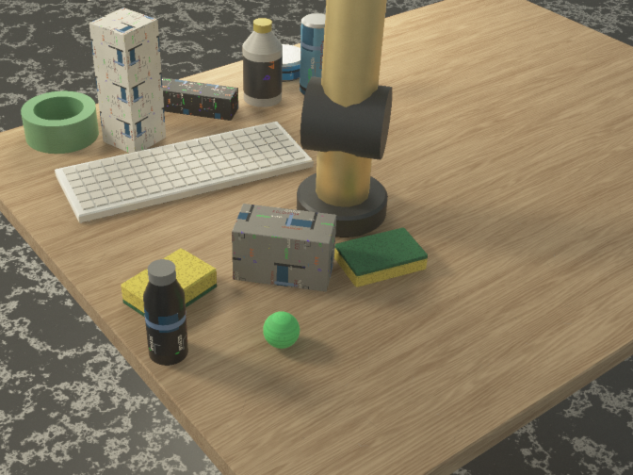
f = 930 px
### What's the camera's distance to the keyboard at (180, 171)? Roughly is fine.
4 ft.

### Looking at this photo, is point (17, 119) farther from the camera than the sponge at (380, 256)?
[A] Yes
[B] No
A

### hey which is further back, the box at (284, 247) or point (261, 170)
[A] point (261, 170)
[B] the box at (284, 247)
A

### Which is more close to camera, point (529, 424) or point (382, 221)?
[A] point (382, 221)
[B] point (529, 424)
A

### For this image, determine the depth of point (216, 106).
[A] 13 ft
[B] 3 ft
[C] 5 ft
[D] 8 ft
C

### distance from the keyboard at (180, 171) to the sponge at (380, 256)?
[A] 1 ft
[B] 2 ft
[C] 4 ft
A

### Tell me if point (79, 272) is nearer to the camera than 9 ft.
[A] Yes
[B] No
A

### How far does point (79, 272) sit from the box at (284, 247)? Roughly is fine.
1 ft.

